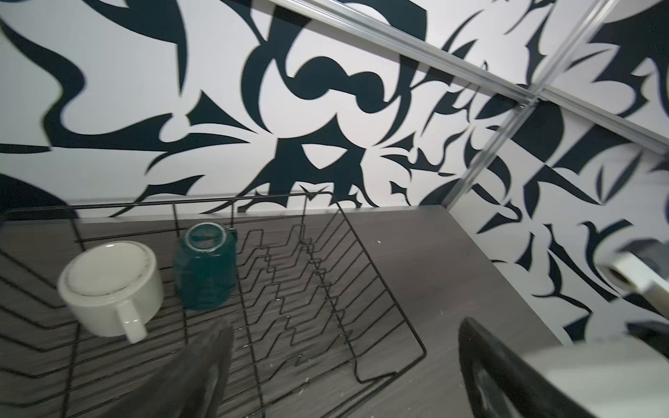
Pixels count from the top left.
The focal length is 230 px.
Input: Which side edge of the image is the teal mug near column 204, row 268 not close to, right or left?
Output: right
Input: Which side of the teal mug near column 204, row 268 is its far side from the gripper, left or right, as the camera sees it?
Output: left
Input: To grab the cream mug near column 108, row 285, should the operator jog the gripper to the left or right, as seen in the camera image?
Output: left
